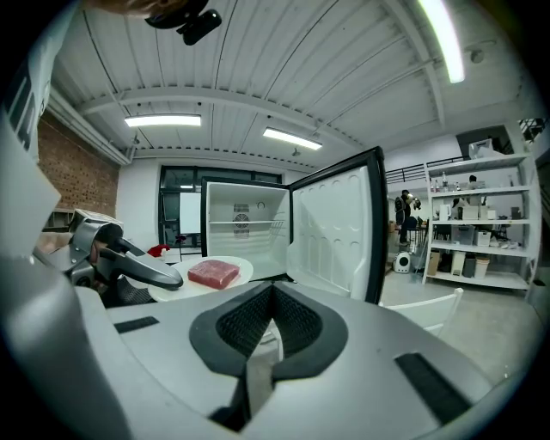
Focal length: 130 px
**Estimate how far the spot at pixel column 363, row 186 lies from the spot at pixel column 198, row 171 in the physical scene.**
158.0 inches

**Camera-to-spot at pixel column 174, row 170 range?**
117.4 inches

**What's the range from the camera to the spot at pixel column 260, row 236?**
31.6 inches

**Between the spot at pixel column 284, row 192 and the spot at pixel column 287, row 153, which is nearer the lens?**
the spot at pixel column 284, row 192

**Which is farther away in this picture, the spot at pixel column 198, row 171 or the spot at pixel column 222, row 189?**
the spot at pixel column 198, row 171

